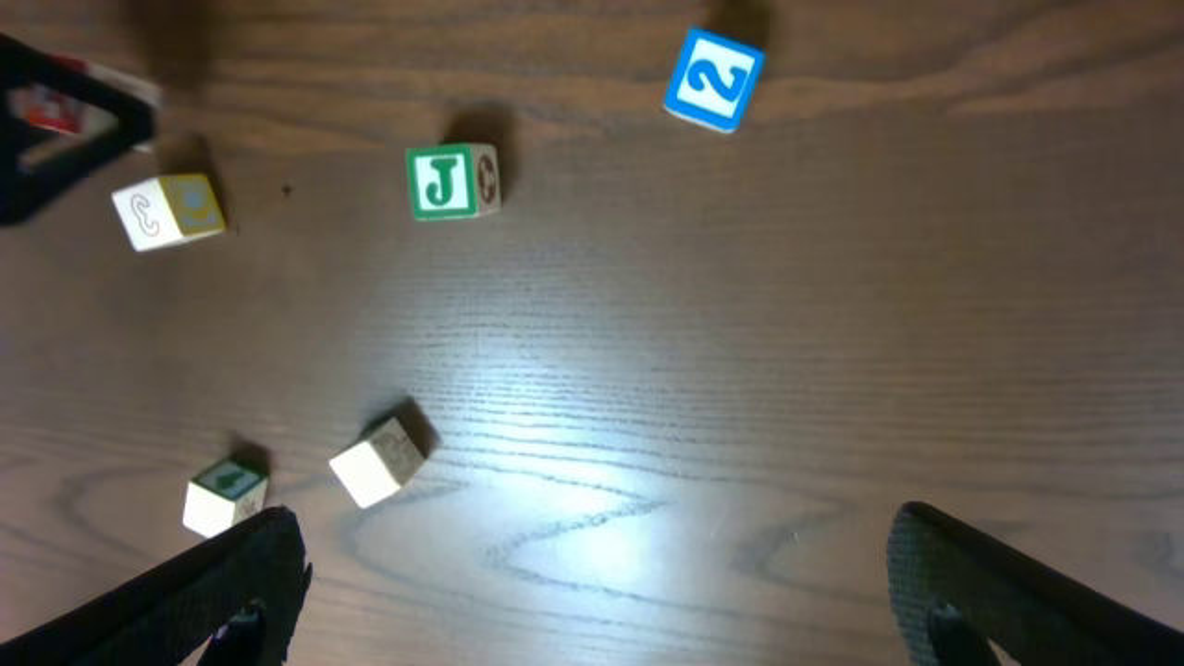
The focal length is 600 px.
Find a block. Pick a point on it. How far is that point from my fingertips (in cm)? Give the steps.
Where the fingertips would meet: at (585, 550), depth ≈ 9.5 cm
Block: at (713, 82), depth ≈ 22.0 cm
Forward = object depth - fingertip depth = 22.0 - 9.5 = 12.5 cm
Right of the fingertips ≈ 4.7 cm
Down from the fingertips ≈ -12.6 cm
Straight-line distance = sqrt(forward^2 + right^2 + down^2) = sqrt(12.5^2 + 4.7^2 + (-12.6)^2) = 18.4 cm
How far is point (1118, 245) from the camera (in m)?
0.235
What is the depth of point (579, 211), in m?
0.274
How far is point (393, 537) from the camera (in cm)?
34.8
